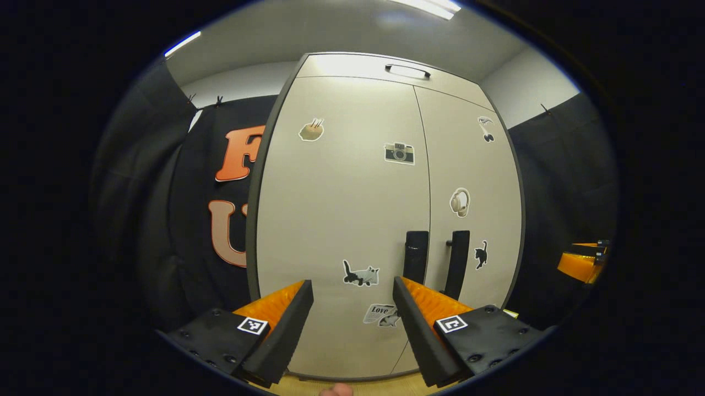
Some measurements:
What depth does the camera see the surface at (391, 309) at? Around 22.8 centimeters.
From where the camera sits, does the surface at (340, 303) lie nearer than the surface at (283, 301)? Nope
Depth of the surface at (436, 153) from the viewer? About 27.0 centimeters.
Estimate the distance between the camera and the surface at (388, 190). 26.0 centimeters.
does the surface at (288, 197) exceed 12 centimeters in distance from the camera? Yep
